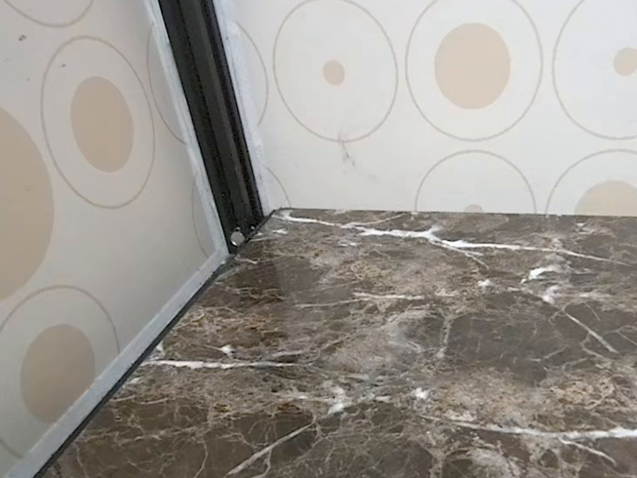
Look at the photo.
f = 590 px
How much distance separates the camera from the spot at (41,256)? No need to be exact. roughly 39 centimetres
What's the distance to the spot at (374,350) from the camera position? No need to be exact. roughly 33 centimetres
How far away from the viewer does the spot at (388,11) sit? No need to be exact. roughly 46 centimetres
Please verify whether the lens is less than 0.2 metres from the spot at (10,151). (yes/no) no
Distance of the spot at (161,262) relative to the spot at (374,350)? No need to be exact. roughly 23 centimetres
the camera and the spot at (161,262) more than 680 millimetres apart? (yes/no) no
